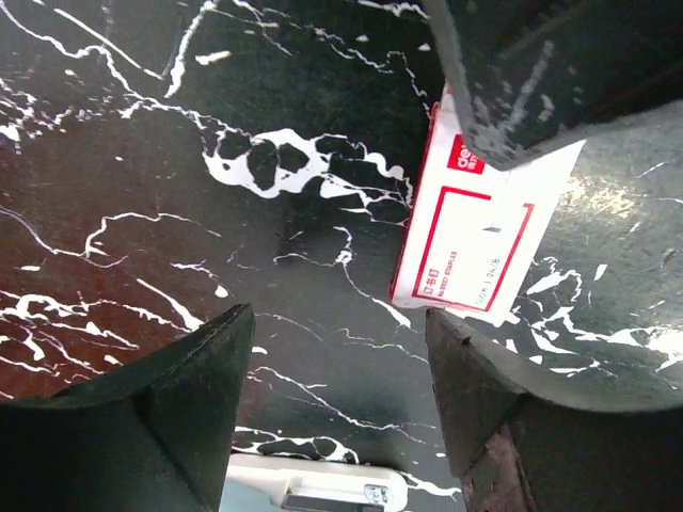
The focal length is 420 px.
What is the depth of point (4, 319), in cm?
21.6
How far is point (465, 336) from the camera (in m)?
0.110
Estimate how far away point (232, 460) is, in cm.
23.5
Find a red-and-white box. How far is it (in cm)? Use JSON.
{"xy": [480, 218], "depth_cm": 12.3}
